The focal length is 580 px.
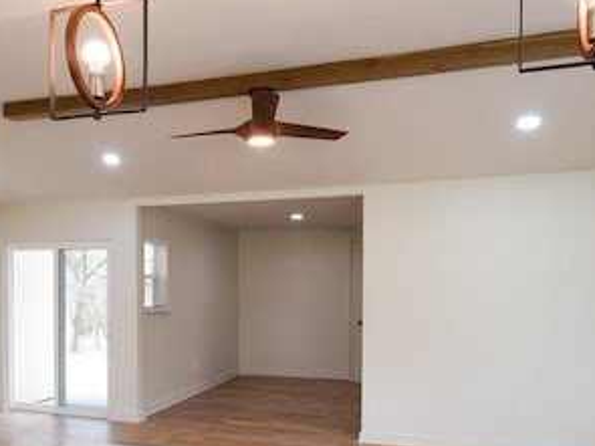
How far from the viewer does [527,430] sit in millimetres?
4997

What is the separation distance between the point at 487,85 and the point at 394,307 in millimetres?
2276

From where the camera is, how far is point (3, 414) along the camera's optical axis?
5867 mm

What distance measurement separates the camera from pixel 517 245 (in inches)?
203

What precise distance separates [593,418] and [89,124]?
15.2 feet

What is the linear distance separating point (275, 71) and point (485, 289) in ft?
9.26

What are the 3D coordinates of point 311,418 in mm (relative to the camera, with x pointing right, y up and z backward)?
(128, -2114, -6123)

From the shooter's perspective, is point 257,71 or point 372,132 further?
point 372,132

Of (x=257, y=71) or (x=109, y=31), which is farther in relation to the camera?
(x=257, y=71)

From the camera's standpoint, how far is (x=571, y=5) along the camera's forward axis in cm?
264

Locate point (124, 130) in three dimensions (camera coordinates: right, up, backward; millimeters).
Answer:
(-1337, 693, -4390)

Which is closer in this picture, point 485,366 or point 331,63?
point 331,63

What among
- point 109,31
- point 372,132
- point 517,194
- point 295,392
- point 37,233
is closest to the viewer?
point 109,31

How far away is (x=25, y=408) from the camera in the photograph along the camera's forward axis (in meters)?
6.03

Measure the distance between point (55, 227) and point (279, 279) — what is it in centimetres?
373

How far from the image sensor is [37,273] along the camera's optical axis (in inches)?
257

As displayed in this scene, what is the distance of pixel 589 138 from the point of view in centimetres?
439

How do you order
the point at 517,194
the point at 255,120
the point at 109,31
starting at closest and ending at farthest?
the point at 109,31 < the point at 255,120 < the point at 517,194

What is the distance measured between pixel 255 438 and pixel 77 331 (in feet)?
9.01

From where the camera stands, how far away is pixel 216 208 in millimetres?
6516

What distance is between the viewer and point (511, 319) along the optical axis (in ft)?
16.8

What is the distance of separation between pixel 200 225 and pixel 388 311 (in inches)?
126

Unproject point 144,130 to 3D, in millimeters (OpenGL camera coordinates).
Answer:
(-1182, 690, -4395)
